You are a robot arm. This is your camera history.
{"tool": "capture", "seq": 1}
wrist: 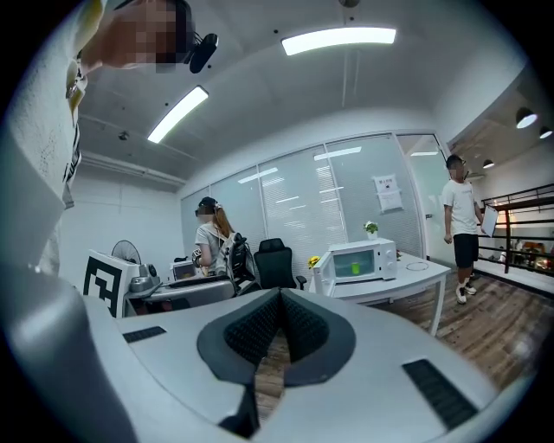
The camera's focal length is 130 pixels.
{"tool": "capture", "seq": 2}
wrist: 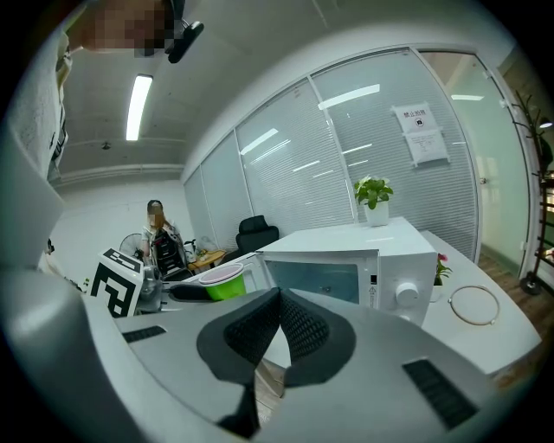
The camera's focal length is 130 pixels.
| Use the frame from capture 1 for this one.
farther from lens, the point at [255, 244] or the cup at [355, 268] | the point at [255, 244] |
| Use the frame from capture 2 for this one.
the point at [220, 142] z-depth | 433 cm |
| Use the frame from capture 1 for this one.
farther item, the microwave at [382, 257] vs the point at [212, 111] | the point at [212, 111] |
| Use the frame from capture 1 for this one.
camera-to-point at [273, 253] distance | 424 cm |
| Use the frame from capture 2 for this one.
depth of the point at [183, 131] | 598 cm |
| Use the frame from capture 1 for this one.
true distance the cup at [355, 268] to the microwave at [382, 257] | 50 cm |
